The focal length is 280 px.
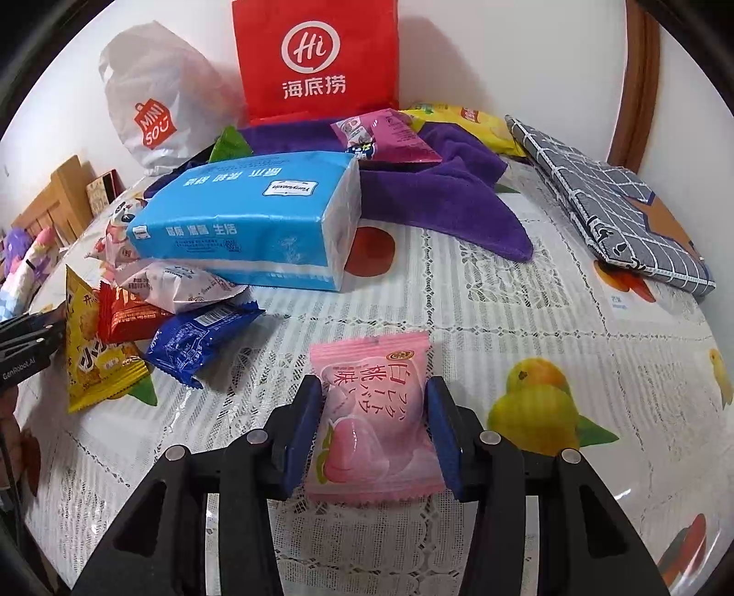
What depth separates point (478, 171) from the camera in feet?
0.712

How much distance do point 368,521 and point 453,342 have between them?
0.095 metres

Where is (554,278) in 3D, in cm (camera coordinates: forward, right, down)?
(17.0, 13.0, -2.4)

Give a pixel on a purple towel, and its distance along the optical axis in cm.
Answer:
[440,201], 18.7 cm

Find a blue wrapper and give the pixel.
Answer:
(197, 339)

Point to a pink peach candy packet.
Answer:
(374,412)

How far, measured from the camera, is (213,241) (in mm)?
138

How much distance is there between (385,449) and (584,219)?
248mm

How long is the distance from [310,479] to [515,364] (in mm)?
111

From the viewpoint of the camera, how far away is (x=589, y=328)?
142 millimetres

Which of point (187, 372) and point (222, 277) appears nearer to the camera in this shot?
point (187, 372)

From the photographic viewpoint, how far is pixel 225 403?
0.118 meters

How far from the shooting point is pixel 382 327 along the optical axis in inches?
5.83

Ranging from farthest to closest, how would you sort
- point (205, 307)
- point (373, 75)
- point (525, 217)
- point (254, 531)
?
point (373, 75), point (525, 217), point (205, 307), point (254, 531)

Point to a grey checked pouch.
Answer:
[610, 206]

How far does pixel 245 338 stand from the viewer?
0.143m

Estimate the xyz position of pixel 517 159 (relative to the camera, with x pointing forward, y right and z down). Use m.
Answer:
(0.327, 0.209, -0.220)

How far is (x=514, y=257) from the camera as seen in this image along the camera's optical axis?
180mm

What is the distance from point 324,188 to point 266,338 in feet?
0.278

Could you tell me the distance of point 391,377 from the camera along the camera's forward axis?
110 millimetres

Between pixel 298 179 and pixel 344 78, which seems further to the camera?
pixel 344 78
